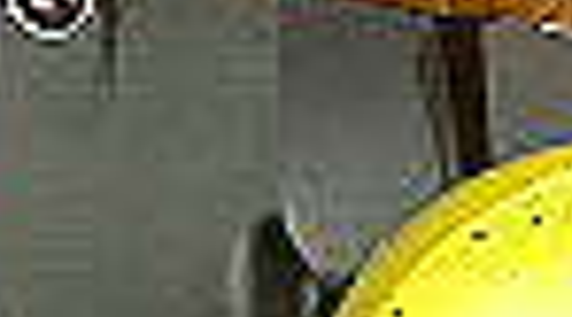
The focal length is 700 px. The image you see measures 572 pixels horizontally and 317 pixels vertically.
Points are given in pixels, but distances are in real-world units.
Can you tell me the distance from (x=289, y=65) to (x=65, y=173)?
208 millimetres

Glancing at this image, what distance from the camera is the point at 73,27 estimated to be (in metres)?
0.440

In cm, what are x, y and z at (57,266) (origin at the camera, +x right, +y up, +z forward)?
(-14.0, -6.7, 41.6)

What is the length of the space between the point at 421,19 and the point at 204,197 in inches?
10.82

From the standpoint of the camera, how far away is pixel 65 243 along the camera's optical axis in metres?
0.420

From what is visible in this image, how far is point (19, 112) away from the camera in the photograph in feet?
1.378

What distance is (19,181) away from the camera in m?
0.414

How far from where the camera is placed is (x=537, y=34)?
659mm

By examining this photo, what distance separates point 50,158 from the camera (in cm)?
42.5

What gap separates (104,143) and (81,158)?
1.8cm

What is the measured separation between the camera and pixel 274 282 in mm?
464

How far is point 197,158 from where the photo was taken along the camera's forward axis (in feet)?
1.540

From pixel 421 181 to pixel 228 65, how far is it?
199mm

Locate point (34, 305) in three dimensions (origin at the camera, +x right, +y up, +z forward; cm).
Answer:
(-15.1, -8.9, 40.5)

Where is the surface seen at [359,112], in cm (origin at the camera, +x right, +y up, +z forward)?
(5.7, 3.7, 58.1)

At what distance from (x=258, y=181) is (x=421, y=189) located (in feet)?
0.538

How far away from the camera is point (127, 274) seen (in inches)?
17.09

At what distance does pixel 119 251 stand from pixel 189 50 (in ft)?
0.480
